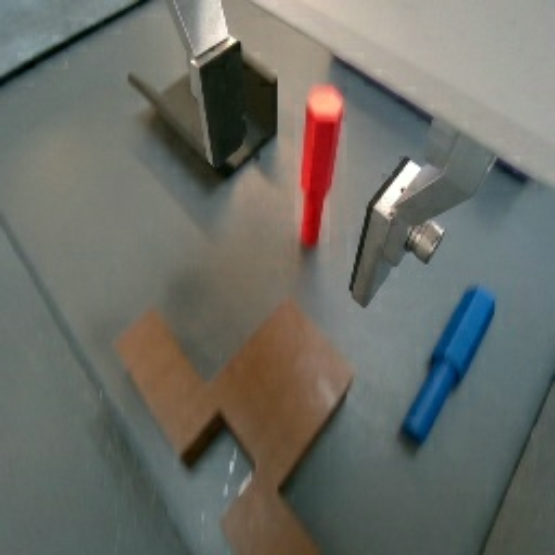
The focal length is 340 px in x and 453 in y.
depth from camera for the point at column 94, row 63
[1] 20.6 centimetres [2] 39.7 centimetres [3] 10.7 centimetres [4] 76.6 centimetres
[2] 39.7 centimetres
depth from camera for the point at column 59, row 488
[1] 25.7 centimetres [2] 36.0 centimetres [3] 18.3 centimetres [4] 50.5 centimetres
[3] 18.3 centimetres
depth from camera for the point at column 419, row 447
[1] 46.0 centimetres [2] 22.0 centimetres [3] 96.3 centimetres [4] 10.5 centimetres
[2] 22.0 centimetres
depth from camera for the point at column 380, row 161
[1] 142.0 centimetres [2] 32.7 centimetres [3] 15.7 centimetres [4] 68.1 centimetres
[2] 32.7 centimetres
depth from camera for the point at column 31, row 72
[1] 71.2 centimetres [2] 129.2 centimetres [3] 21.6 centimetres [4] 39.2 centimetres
[4] 39.2 centimetres
